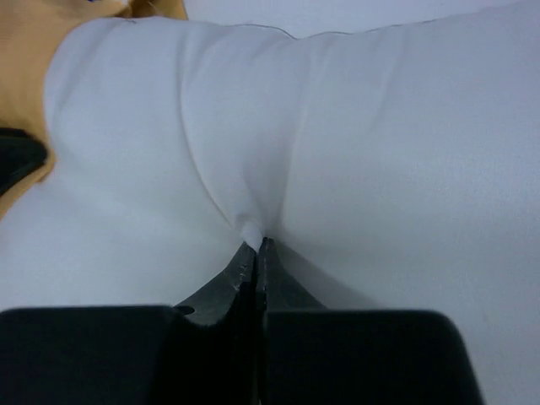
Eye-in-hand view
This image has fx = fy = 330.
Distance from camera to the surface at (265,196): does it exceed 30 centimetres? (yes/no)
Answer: No.
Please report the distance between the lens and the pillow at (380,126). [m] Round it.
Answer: 0.14 metres.
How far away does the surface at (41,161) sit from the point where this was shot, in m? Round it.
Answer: 0.20 metres.
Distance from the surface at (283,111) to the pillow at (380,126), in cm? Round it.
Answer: 4 centimetres.
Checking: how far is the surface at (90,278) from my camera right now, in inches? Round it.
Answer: 7 inches.
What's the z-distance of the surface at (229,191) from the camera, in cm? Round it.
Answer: 16 centimetres.
